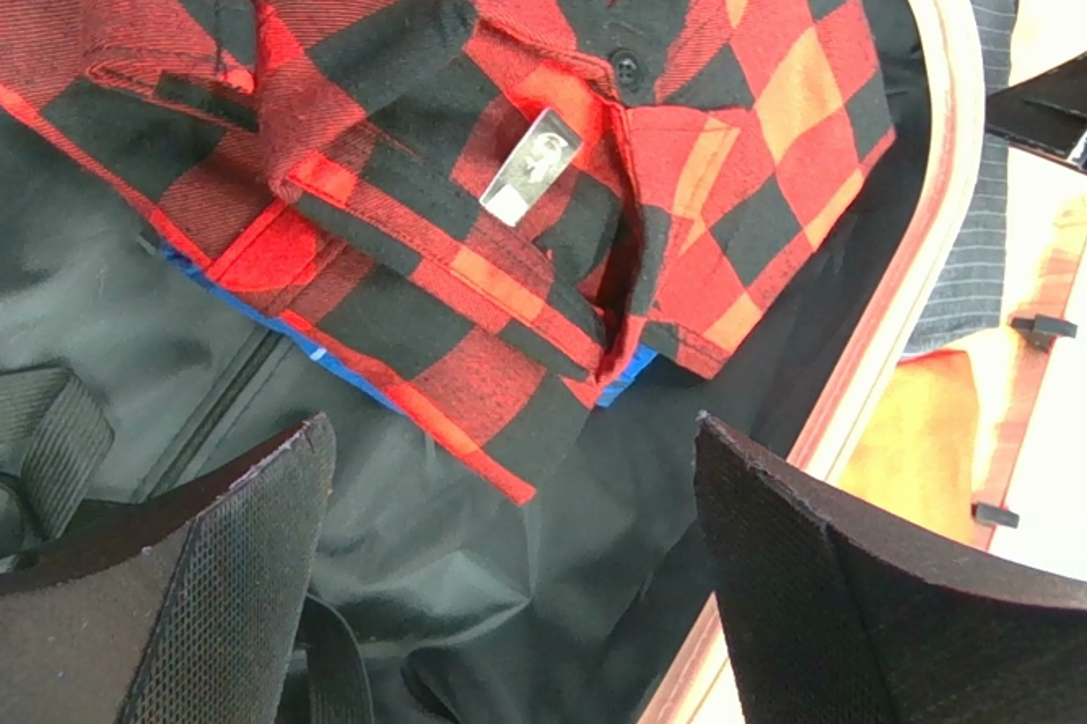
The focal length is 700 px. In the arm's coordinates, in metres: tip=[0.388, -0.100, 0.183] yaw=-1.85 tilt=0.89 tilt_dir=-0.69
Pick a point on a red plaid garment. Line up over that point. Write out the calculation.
Red plaid garment: at (296, 88)
Going straight down, the gripper lands at: (380, 370)
Offset right in the image ≈ -0.033 m
Offset up in the image ≈ 0.080 m
Image right, in the arm's axes = (cos(yaw), sin(yaw)) = (cos(-1.85), sin(-1.85)) = (-0.276, -0.961)
Image up, in the arm's axes = (-sin(yaw), cos(yaw)) = (0.961, -0.276)
Move = offset right × image right + offset up × image up = -0.033 × (-0.276, -0.961) + 0.080 × (0.961, -0.276) = (0.086, 0.010) m
New position = tip + move = (0.388, -0.100) + (0.086, 0.010) = (0.474, -0.090) m
Length of the move = √(0.086² + 0.010²) = 0.087 m
Lined up to begin with (within 0.02 m)? 0.087 ≥ 0.02, so no
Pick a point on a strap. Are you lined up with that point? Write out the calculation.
Strap: at (339, 687)
Going straight down, the gripper lands at: (380, 370)
Offset right in the image ≈ -0.011 m
Offset up in the image ≈ -0.120 m
Image right, in the arm's axes = (cos(yaw), sin(yaw)) = (cos(-1.85), sin(-1.85)) = (-0.276, -0.961)
Image up, in the arm's axes = (-sin(yaw), cos(yaw)) = (0.961, -0.276)
Move = offset right × image right + offset up × image up = -0.011 × (-0.276, -0.961) + (-0.120) × (0.961, -0.276) = (-0.112, 0.044) m
New position = tip + move = (0.388, -0.100) + (-0.112, 0.044) = (0.276, -0.056) m
Length of the move = √((-0.112)² + 0.044²) = 0.120 m
Lined up (within 0.02 m)? 0.120 ≥ 0.02, so no
